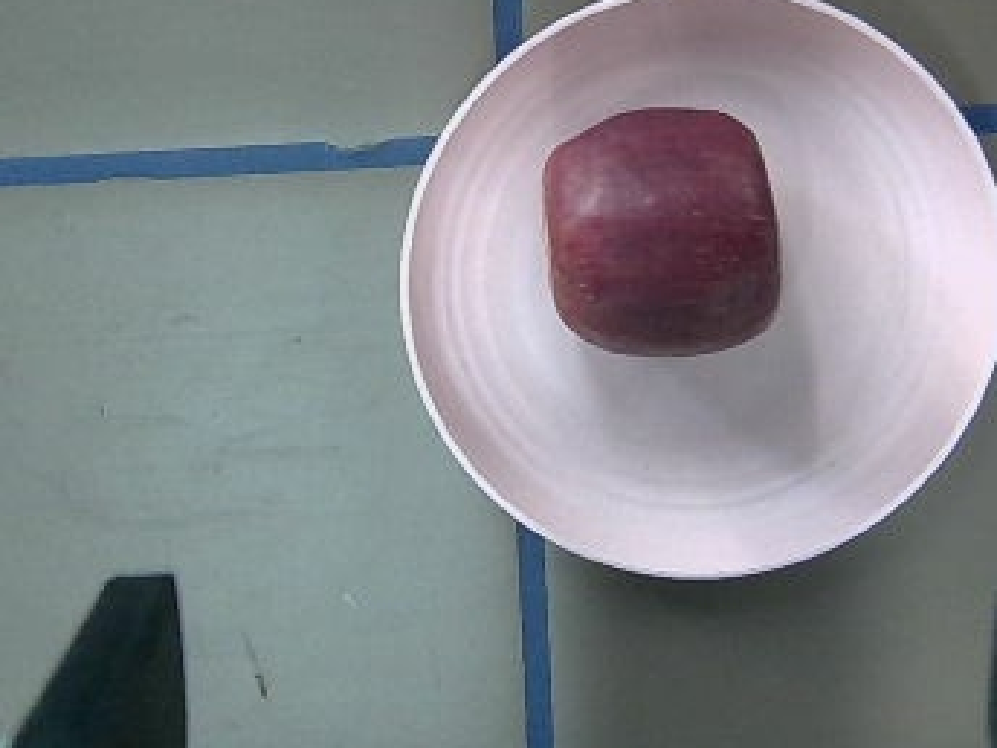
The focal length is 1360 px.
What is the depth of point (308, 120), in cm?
46.2
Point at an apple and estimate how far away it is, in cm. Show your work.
Position in the image: (659, 195)
Opposite edges: (650, 108), (672, 356)
Size in the image = sqrt((672 - 650)^2 + (356 - 108)^2) = 249 px
Physical size: about 7.4 cm
Depth = focal length * physical size / size in the image = 1360 * 7.4 / 249 = 40.4 cm
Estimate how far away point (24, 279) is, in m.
0.47
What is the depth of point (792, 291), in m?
0.46
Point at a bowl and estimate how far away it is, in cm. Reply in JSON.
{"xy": [757, 456], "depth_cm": 46.8}
